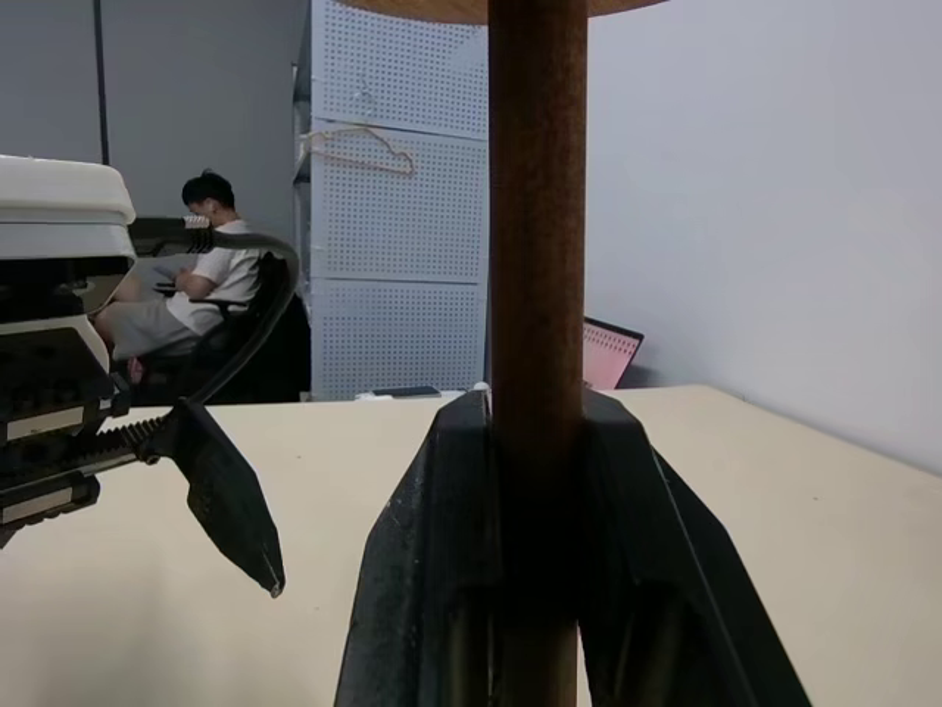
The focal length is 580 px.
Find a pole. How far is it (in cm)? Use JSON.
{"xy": [537, 37], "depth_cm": 6.8}
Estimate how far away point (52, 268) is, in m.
0.148
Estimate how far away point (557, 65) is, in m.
0.068
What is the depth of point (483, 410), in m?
0.081
